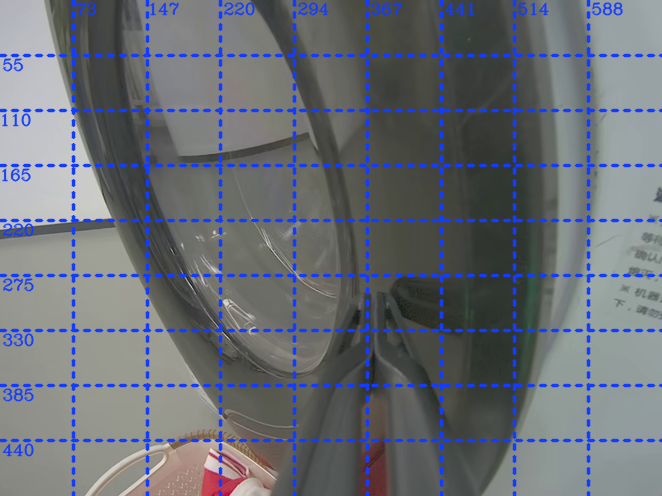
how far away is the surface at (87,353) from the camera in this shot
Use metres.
0.751 m
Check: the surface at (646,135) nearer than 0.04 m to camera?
no
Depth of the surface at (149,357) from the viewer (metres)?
0.732 m
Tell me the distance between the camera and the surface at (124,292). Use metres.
0.965 m
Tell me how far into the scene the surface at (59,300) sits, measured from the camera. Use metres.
0.937 m
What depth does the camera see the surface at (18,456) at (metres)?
0.541 m
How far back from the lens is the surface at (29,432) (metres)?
0.579 m
